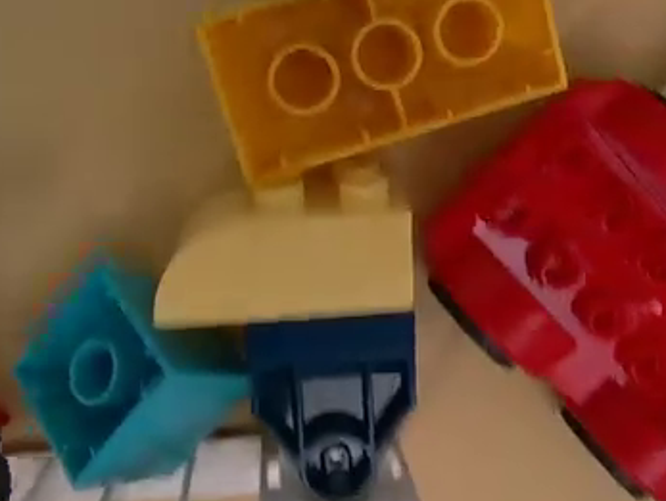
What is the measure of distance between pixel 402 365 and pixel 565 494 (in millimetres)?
83

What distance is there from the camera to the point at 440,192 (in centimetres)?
17.3

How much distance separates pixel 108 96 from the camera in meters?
0.161

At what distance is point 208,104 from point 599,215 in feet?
0.284

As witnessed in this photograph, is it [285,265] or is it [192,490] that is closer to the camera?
[285,265]

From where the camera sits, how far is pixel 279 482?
16.3 cm

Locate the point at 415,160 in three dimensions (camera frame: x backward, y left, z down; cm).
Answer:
(-17.0, -1.9, -2.1)

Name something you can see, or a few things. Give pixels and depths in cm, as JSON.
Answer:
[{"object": "orange block", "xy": [382, 47], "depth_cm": 14.2}, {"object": "red car", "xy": [628, 277], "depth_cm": 15.6}, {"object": "wood tray", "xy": [73, 8], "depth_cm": 15.4}]

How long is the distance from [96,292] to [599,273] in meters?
0.106

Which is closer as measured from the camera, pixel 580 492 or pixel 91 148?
pixel 91 148

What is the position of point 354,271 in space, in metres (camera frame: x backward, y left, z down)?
(-0.143, -0.004, 0.004)

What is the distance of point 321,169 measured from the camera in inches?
6.07

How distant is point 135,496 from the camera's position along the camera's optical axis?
0.532ft

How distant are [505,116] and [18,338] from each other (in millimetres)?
123

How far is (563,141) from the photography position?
151mm

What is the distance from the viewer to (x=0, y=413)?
0.182 m

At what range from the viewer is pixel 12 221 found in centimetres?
16.8
